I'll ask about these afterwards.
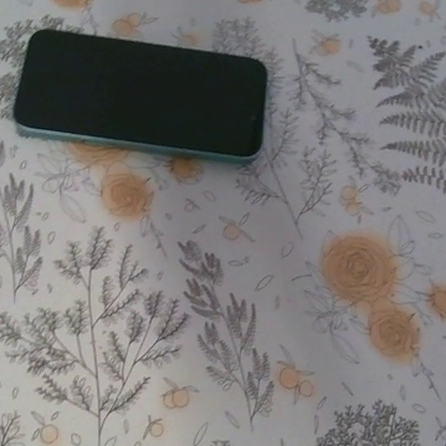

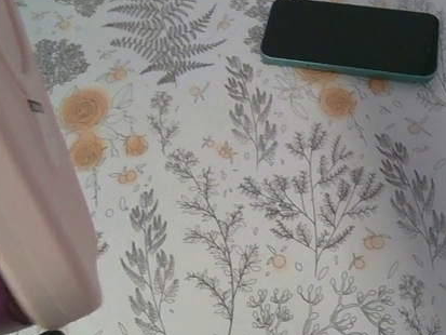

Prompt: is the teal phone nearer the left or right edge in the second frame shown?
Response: right

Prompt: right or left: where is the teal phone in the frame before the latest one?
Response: left

